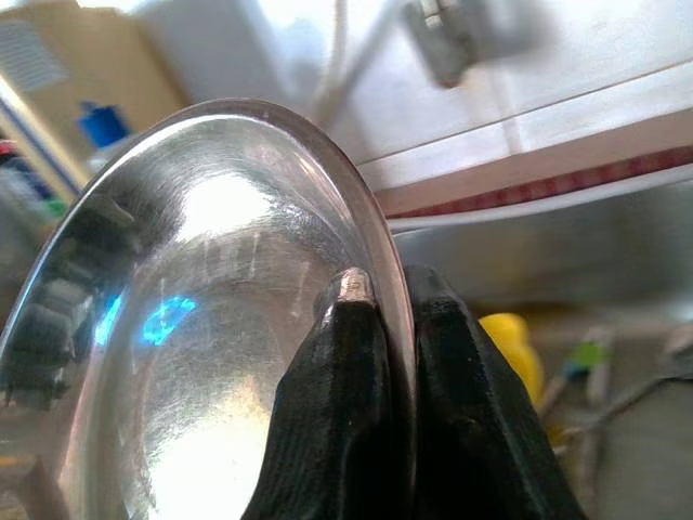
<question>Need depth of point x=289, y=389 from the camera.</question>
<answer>6.4 cm.</answer>
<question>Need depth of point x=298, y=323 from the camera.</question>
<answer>12.9 cm.</answer>
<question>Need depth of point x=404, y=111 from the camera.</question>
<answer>41.3 cm.</answer>
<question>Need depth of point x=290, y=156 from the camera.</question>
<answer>11.4 cm.</answer>
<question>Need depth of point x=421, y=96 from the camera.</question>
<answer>40.1 cm.</answer>
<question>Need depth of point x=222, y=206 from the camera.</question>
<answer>15.4 cm.</answer>
